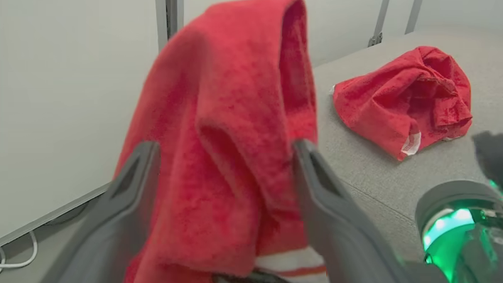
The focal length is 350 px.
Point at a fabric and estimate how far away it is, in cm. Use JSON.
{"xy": [226, 106], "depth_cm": 10.1}
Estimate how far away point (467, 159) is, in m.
0.446
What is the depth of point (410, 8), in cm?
139.9
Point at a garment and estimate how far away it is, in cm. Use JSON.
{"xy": [403, 104], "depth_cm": 46.2}
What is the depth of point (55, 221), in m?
0.801
